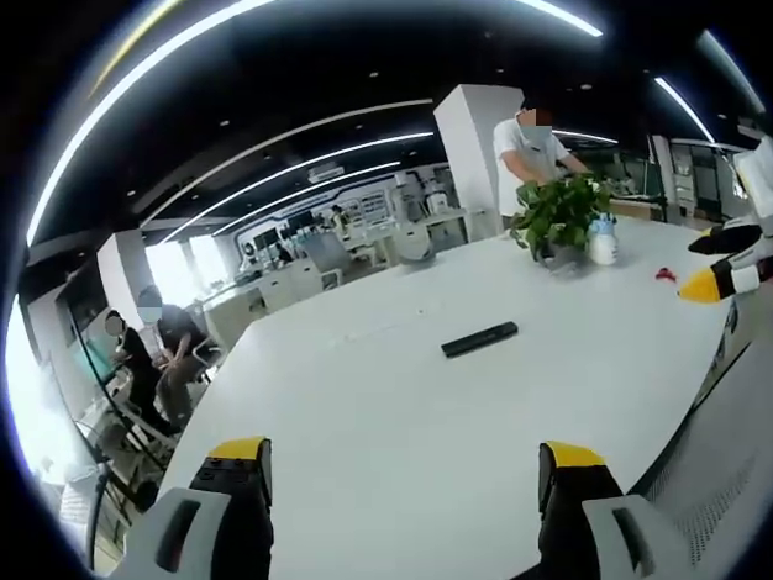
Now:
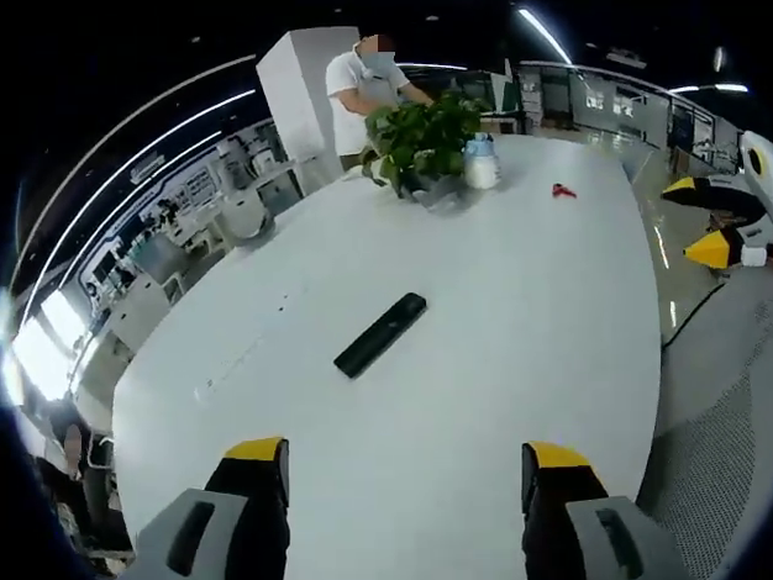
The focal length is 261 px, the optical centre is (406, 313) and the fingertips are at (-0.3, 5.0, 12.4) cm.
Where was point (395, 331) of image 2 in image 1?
[490, 340]
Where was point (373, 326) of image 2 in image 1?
[476, 334]
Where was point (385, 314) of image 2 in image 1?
[488, 329]
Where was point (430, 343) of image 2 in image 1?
[509, 354]
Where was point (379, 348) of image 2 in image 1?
[475, 346]
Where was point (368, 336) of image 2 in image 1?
[470, 338]
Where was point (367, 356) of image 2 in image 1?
[465, 348]
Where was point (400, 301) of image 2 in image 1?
[501, 325]
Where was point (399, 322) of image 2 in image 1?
[495, 336]
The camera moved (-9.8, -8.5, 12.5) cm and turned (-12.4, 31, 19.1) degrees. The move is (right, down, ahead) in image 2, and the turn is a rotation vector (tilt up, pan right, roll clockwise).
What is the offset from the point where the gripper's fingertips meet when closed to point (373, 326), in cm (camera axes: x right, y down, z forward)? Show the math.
Match in image 1: (476, 334)
Lens distortion: small
Corrected for the turn = (476, 334) rotated by (12.4, -31, -19.1) degrees = (327, 277)
Shift in y = 277 - 326 = -49 px
Pixels from centre = 277 - 313 = -36 px
Depth = (focal length · move down - pixels from centre · move ahead) / shift = (261 · (-8.5) - (-36) · 12.5) / (-49) = (-2218.5 - (-450)) / (-49) = -1768.5 / (-49) = 36.1 cm
Right of the camera = (x - centre x) · depth / focal length = (373 - 406) · 36.1 / 261 = -4.6 cm
Down from the camera = (y - centre y) · depth / focal length = (326 - 313) · 36.1 / 261 = 1.8 cm
Offset = (right, down, depth) - fingertips = (-4.6, 1.8, 36.1) - (-0.3, 5.0, 12.4) = (-4.3, -3.2, 23.7) cm
Between the fingers? no
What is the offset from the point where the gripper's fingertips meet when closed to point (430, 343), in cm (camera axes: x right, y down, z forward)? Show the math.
Match in image 1: (509, 354)
Lens distortion: too large to triangulate
Depth ≈ 33.2 cm
Right of the camera = (x - centre x) · depth / focal length = (430 - 406) · 33.2 / 261 = 3.1 cm
Down from the camera = (y - centre y) · depth / focal length = (343 - 313) · 33.2 / 261 = 3.8 cm
Offset = (right, down, depth) - fingertips = (3.1, 3.8, 33.2) - (-0.3, 5.0, 12.4) = (3.4, -1.2, 20.8) cm
Between the fingers? no
